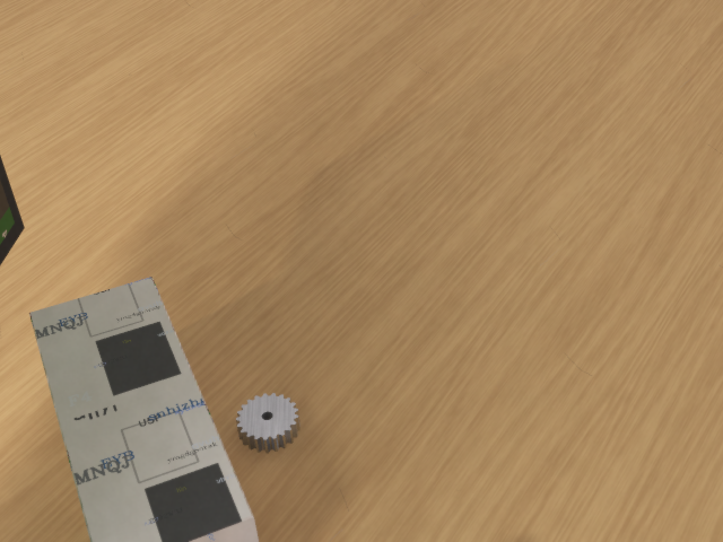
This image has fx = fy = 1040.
<question>How far is it from the gear seen at column 268, row 422 over to the spot at column 197, row 506? Reply in plain English.</question>
<answer>approx 121 mm</answer>
<question>The gear seen at column 268, row 422 nearer to the lens than the spot at column 186, row 519? Yes or no?</question>
<answer>no</answer>
<question>Tell me the distance between the camera and the spot at column 115, row 338. Reply in plain English.</question>
<answer>About 581 mm.</answer>
<question>Is the spot at column 197, row 506 located more distant from the camera compared to the spot at column 536, row 335? Yes or no?</question>
<answer>no</answer>
<question>Which sits in front relative to the camera, the spot at column 311, row 107 or the spot at column 150, row 426? Reply in plain English.</question>
<answer>The spot at column 150, row 426, by the look of it.</answer>
<question>For the log: distance between the spot at column 186, row 519 and the spot at column 536, row 335? Reply in plain English.</question>
<answer>They're about 276 mm apart.</answer>
